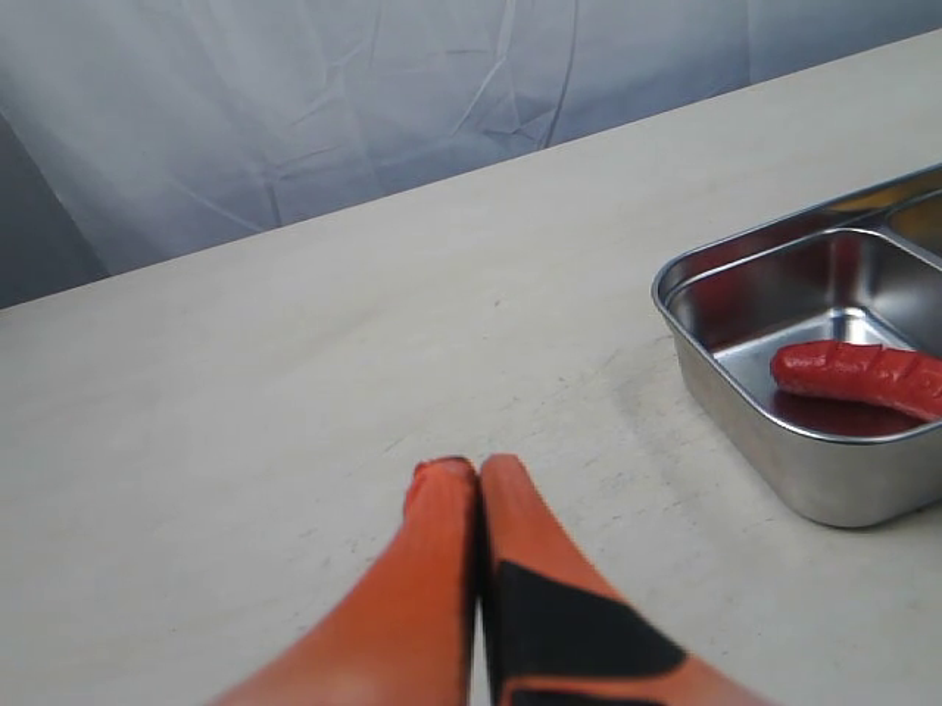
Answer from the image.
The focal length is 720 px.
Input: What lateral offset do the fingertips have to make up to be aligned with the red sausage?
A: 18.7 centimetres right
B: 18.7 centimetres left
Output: A
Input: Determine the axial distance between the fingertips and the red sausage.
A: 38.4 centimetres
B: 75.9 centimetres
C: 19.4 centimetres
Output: C
